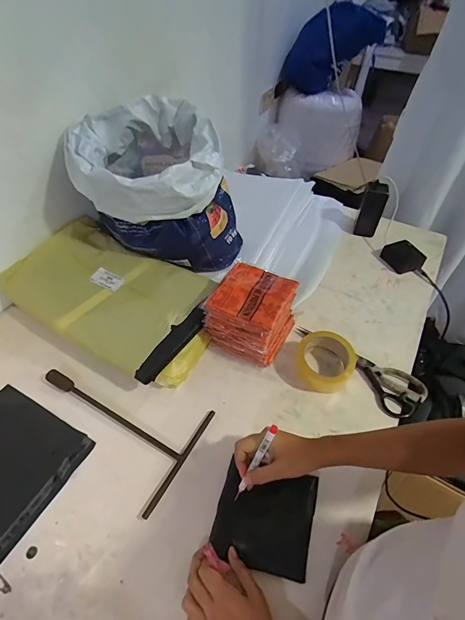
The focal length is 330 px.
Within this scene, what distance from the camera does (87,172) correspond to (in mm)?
590

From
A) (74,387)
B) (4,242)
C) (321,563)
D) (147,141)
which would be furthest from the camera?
(147,141)

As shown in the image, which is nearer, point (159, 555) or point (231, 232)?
point (159, 555)

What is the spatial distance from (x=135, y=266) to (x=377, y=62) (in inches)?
64.33

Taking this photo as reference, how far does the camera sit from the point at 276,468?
17.35 inches

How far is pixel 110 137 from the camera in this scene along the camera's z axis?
0.723 meters

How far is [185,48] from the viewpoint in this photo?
1510 millimetres

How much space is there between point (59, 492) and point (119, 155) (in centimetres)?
67.8

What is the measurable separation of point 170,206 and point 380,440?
507mm

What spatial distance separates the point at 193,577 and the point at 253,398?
26.4 centimetres

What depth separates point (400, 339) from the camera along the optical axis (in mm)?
683

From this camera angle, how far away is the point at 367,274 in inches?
32.21

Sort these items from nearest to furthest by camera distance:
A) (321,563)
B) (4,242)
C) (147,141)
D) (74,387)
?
(321,563) < (74,387) < (4,242) < (147,141)

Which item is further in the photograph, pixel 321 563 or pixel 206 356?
pixel 206 356

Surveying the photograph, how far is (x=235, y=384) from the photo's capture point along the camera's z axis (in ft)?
2.021

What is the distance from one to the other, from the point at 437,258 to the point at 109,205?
2.505ft

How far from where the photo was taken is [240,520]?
18.35 inches

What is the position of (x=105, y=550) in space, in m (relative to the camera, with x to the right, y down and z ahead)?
(-0.173, 0.326, 0.451)

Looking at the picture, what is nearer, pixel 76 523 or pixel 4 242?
pixel 76 523

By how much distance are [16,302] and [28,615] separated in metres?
0.530

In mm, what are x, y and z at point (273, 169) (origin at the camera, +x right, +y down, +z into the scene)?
(183, -626, 1484)

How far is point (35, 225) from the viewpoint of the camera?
69.9 cm

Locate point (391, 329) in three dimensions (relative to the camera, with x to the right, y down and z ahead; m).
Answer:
(0.336, 0.041, 0.703)
